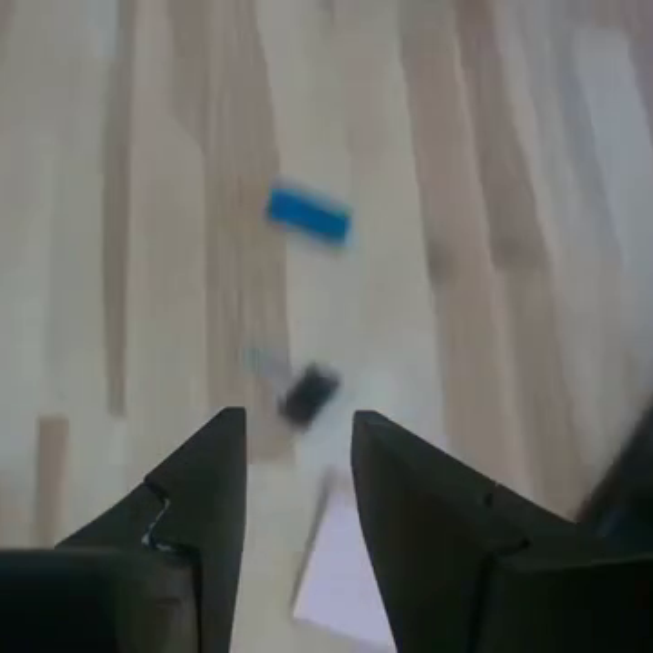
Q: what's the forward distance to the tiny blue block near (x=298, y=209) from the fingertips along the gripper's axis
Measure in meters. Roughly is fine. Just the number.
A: 0.26
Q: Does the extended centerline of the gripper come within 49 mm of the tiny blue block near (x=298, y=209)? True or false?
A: True
